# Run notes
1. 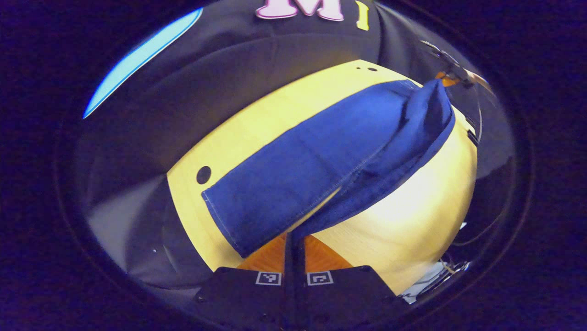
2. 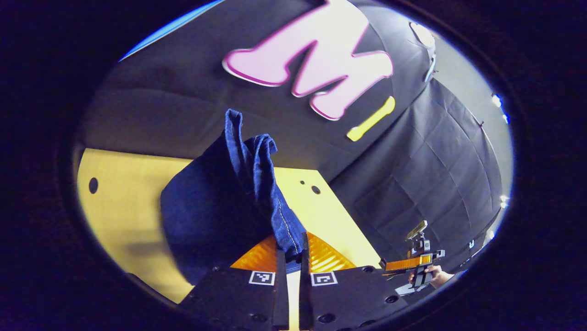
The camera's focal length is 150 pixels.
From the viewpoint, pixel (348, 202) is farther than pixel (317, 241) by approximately 89 cm.
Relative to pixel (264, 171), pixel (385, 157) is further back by 68 cm.
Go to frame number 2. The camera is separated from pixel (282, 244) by 11 cm.
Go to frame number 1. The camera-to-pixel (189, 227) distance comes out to 26 cm.
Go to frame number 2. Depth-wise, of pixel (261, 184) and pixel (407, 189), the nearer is pixel (261, 184).
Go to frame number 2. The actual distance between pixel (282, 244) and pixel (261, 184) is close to 6 cm.
